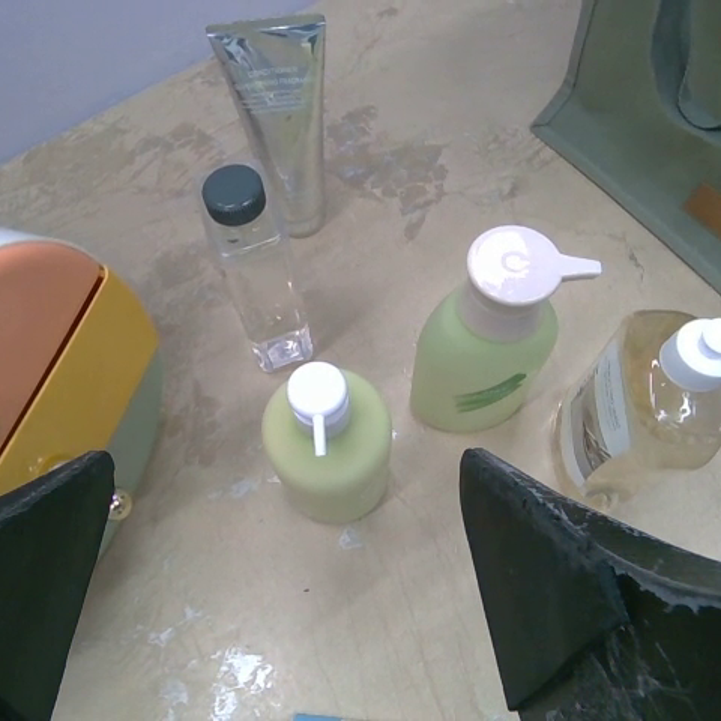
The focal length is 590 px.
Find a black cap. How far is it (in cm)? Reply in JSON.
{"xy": [235, 194], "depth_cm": 33.2}
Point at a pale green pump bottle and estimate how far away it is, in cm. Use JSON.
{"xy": [487, 338], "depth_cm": 32.1}
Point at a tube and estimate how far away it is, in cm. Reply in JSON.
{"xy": [271, 59], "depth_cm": 38.4}
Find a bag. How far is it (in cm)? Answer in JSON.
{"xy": [667, 111], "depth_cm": 38.5}
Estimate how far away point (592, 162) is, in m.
0.533
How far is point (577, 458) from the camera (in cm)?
38.0
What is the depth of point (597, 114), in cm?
51.9
